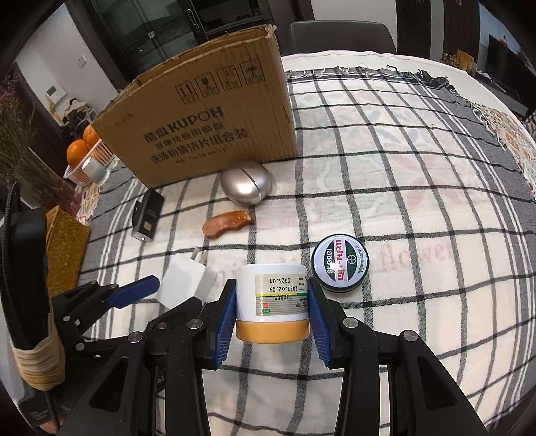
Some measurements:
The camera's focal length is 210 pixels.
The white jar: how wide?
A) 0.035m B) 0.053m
A
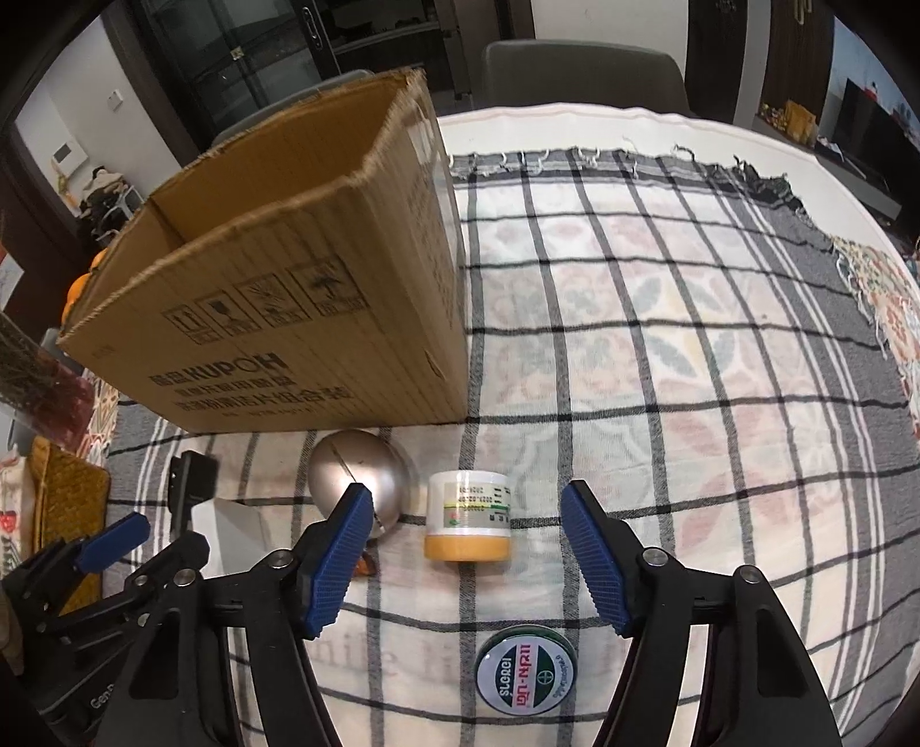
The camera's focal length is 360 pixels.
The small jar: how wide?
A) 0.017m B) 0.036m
B
